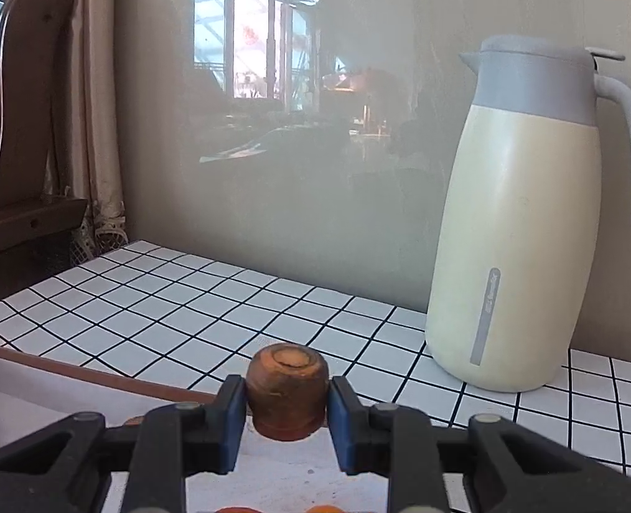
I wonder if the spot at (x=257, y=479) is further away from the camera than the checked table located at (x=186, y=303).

no

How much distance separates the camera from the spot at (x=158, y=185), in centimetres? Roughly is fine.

64 centimetres

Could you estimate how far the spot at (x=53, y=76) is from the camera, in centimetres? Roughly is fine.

57 centimetres

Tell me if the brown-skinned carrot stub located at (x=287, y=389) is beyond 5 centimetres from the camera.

yes

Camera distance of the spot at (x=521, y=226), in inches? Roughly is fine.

12 inches

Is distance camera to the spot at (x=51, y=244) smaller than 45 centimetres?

no

